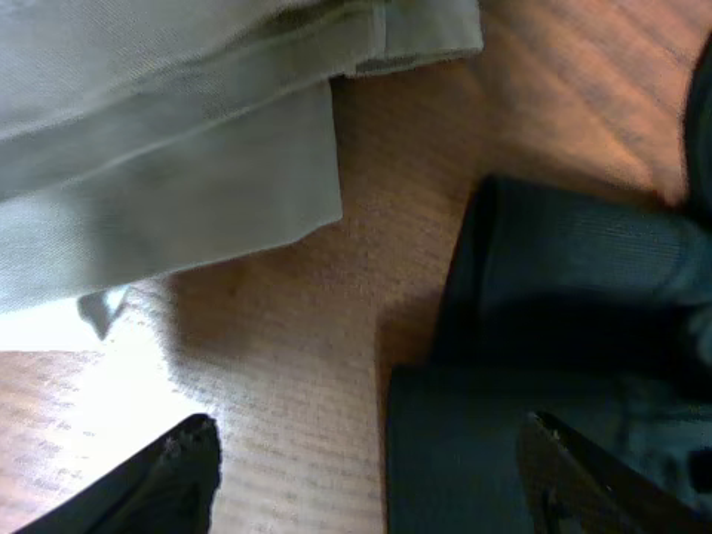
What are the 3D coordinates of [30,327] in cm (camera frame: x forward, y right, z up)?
(10.4, -6.9, -1.3)

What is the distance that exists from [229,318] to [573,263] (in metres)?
0.10

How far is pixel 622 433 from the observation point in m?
0.14

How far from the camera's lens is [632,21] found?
0.471 ft

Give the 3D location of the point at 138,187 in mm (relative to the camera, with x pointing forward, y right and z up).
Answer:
(94, -42, 15)

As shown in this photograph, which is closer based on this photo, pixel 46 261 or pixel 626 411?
pixel 46 261

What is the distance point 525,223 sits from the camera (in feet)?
0.45

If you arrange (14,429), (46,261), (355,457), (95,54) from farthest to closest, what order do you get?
1. (355,457)
2. (14,429)
3. (46,261)
4. (95,54)

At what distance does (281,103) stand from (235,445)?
0.10 m

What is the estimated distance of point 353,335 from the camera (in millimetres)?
142

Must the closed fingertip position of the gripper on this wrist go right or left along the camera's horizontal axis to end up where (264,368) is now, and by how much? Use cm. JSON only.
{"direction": "left", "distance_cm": 2.8}

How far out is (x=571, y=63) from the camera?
0.14m

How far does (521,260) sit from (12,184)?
120mm

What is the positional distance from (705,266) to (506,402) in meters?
0.07

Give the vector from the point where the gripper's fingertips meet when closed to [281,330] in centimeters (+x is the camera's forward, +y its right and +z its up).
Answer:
(4.2, -2.3, 1.6)

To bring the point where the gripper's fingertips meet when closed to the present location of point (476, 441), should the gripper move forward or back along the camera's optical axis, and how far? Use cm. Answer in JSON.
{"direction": "forward", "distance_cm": 4.1}

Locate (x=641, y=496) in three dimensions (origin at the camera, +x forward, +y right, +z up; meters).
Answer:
(0.060, 0.037, -0.030)

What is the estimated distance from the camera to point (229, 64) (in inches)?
3.43

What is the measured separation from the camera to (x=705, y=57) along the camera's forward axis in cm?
15.1

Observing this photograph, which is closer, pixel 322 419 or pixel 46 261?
pixel 46 261

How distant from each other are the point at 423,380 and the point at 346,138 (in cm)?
7.2

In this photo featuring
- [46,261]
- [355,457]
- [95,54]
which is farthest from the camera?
[355,457]

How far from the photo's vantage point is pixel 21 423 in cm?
12.7

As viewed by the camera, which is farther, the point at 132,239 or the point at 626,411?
the point at 626,411

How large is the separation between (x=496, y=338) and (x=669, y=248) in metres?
0.06

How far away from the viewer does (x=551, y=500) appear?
0.268ft

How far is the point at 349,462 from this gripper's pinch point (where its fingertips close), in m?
0.06
